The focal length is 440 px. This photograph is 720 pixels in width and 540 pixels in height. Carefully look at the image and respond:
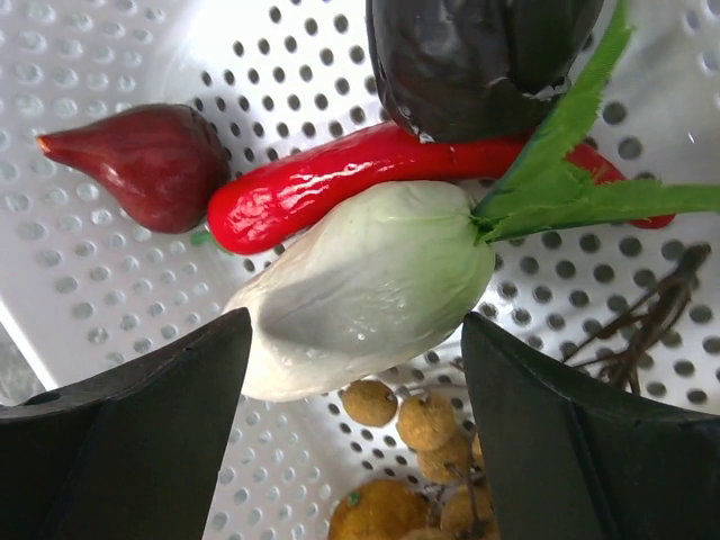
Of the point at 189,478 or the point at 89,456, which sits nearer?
the point at 89,456

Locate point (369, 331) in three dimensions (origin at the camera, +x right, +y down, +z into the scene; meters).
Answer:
(0.000, 0.019, 0.131)

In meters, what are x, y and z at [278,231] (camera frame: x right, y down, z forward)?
(-0.034, -0.014, 0.167)

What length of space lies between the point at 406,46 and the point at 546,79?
34mm

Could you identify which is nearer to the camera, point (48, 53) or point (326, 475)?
point (48, 53)

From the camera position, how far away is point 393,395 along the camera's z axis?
0.185m

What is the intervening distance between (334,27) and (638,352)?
0.156 m

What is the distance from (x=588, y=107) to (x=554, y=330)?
3.23 inches

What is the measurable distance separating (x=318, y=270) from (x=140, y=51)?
0.129 m

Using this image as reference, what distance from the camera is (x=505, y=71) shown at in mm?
100

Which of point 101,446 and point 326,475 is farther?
point 326,475

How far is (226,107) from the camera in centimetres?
18.8

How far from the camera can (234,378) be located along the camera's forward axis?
0.135m

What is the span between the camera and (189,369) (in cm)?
10.3

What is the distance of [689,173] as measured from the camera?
0.130 m

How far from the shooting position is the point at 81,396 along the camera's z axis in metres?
0.078

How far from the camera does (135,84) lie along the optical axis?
188 millimetres

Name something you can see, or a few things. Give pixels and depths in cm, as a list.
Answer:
- red pepper [327,180]: 15.2 cm
- white-and-green vegetable [360,280]: 12.8 cm
